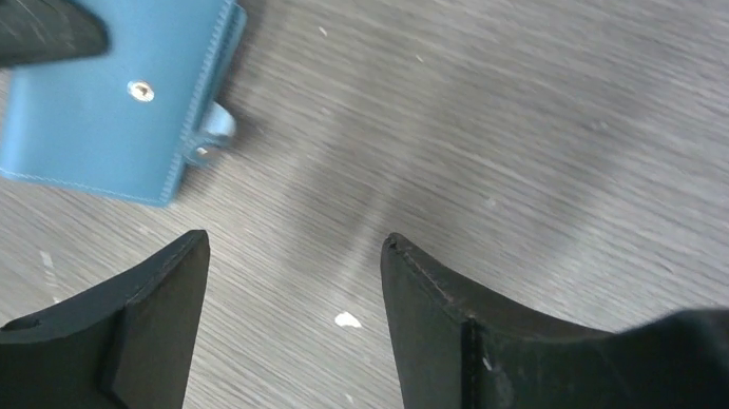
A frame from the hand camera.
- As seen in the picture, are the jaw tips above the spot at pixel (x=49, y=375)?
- Yes.
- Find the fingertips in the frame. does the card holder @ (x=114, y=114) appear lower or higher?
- Higher.
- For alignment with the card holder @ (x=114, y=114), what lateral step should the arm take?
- 2.9 inches left.
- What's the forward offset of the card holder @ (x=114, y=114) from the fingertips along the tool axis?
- 2.5 inches.
